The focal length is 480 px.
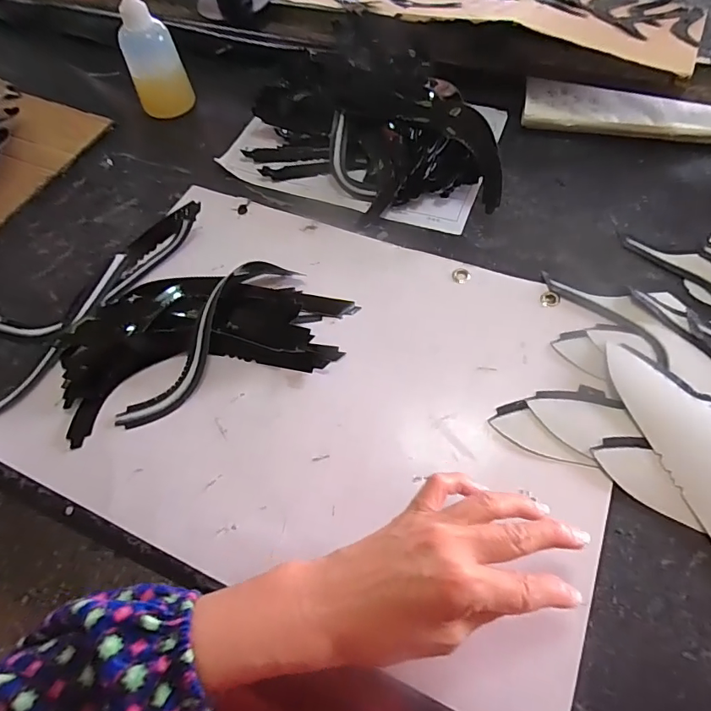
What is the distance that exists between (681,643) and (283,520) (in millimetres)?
258

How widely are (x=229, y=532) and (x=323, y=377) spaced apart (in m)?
0.132

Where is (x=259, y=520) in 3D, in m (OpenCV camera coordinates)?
(-0.069, 0.117, 0.351)

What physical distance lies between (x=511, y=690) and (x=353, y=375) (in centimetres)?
22.6

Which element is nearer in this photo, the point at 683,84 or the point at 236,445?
the point at 236,445

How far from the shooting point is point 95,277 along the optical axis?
46.3 centimetres

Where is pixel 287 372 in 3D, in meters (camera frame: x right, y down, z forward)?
(-0.057, 0.013, 0.403)

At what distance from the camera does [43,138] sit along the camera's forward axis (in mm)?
606

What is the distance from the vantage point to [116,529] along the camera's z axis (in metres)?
0.356

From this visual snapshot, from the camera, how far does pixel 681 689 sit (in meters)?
0.282

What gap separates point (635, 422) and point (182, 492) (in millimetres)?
336

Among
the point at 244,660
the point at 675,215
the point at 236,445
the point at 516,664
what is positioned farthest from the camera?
the point at 675,215

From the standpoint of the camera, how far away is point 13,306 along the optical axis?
46.3 cm

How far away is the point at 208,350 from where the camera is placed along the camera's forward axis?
15.80 inches

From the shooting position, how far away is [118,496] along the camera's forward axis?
366mm

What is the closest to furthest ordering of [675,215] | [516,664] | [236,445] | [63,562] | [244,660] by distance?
[244,660] → [516,664] → [236,445] → [675,215] → [63,562]

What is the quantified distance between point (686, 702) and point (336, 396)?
281 millimetres

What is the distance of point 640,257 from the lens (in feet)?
1.411

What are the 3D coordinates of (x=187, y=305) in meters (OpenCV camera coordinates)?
(-0.158, -0.048, 0.450)

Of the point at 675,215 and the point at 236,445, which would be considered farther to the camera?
the point at 675,215

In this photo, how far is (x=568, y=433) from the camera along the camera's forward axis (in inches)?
13.86

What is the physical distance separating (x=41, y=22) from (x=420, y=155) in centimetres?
74.3

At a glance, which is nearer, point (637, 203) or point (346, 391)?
point (346, 391)
